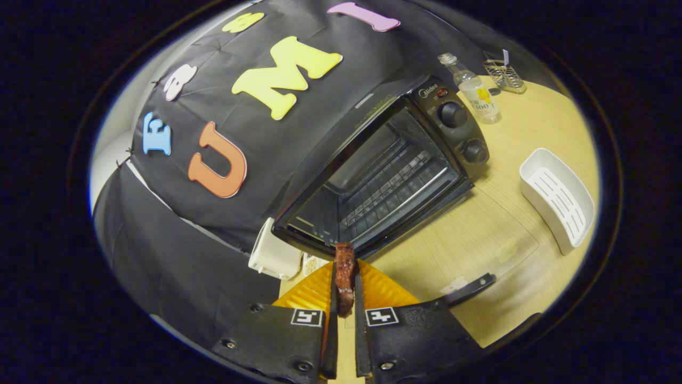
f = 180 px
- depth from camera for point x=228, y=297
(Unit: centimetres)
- 50.7 cm.
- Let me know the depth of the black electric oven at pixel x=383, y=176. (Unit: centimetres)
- 39.0 cm.
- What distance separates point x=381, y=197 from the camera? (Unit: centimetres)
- 35.5 cm.
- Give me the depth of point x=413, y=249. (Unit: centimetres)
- 26.3 cm.
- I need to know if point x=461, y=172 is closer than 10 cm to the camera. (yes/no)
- No.
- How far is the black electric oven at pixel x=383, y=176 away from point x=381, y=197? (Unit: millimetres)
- 66 mm.
